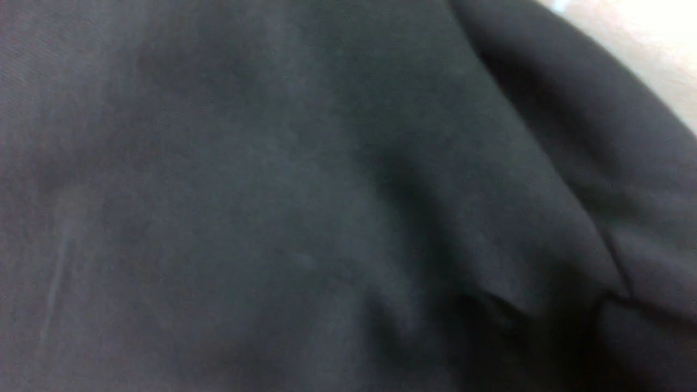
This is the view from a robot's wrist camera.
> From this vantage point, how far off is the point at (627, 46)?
It's 10.9 cm away.
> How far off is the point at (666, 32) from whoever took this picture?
It's about 10.7 cm away.
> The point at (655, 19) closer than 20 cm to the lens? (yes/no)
Yes.
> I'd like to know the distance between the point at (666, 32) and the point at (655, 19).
Roughly 0.4 cm.
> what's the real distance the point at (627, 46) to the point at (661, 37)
Close to 0.7 cm.
